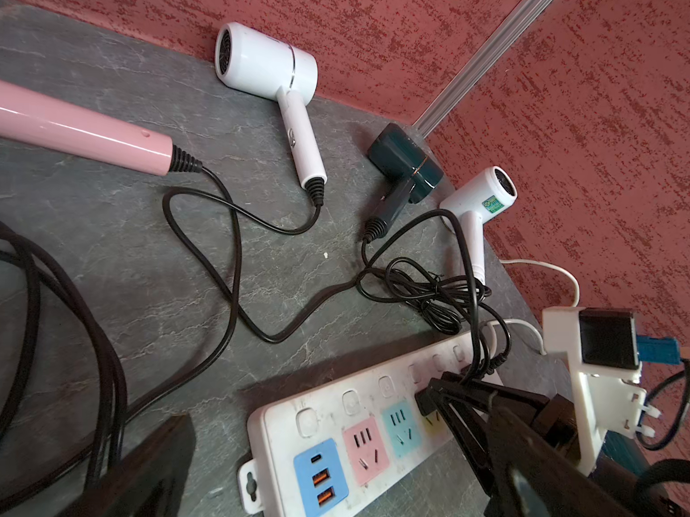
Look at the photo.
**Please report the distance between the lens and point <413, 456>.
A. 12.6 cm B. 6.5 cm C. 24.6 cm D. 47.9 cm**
C

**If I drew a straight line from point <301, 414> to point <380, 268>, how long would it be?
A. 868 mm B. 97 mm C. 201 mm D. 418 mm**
C

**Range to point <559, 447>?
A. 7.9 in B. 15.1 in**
A

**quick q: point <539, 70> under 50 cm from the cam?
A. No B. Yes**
A

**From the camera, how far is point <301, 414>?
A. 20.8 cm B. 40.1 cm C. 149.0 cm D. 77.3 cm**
A

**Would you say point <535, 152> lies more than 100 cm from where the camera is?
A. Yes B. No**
B

